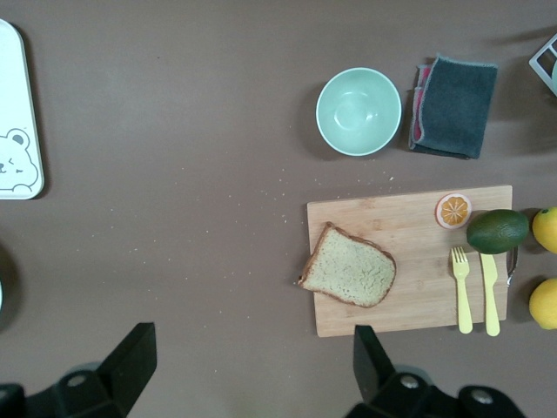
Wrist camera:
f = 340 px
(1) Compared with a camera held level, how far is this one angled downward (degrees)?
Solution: 79
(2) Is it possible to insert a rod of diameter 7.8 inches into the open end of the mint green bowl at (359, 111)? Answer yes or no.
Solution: no
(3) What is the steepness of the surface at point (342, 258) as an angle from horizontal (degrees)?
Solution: 1
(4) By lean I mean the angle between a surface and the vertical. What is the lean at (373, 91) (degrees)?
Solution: 39
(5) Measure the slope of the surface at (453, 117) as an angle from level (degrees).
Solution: 10
